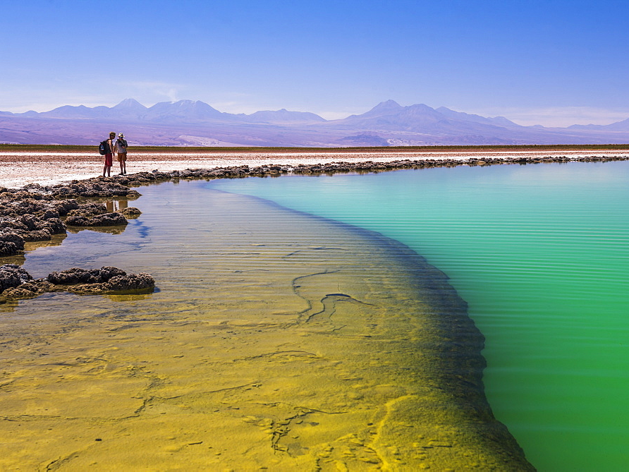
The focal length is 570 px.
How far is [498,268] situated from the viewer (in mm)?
7542

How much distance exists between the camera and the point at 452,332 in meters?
5.06

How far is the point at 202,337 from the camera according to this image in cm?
467

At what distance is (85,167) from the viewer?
29681mm

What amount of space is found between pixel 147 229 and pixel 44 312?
5.27m

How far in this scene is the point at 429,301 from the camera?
6015 millimetres

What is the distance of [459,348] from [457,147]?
70622 millimetres

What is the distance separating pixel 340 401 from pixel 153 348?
1.63 m

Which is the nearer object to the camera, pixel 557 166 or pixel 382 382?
pixel 382 382

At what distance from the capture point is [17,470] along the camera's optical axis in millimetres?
2818

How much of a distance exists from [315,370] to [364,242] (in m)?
5.42

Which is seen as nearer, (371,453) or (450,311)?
(371,453)

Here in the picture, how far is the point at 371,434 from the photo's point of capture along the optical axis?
3.27 metres

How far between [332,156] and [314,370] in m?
43.2

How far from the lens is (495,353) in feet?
15.1

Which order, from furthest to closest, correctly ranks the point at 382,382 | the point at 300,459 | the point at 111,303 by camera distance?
the point at 111,303
the point at 382,382
the point at 300,459

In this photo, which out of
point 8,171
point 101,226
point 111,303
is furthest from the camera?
point 8,171

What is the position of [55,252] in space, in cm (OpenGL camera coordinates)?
(-382, -25, -829)

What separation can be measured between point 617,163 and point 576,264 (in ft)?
110

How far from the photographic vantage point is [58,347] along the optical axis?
4392 millimetres

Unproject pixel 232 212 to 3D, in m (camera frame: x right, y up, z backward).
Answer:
(-1.87, 0.53, -12.82)

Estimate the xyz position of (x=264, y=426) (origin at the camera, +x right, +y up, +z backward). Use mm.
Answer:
(-294, -1108, -3291)
